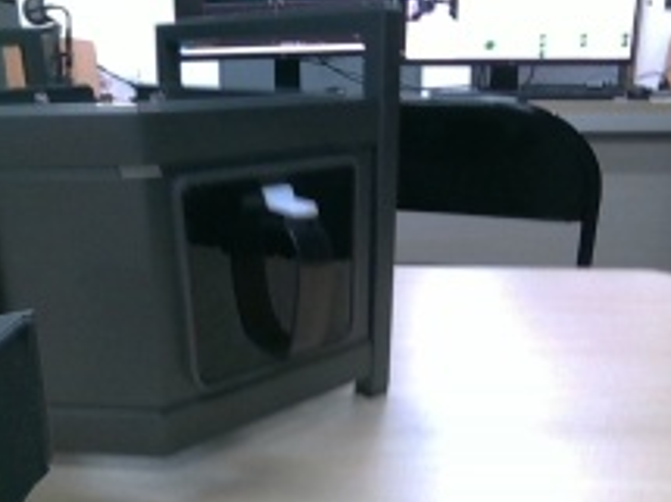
* **farthest of pixel x=460, y=63 and pixel x=479, y=310:** pixel x=460, y=63
* **pixel x=572, y=17 distance to camera:** 181.0 cm
* **which nearer pixel x=479, y=316 or pixel x=285, y=466:** pixel x=285, y=466
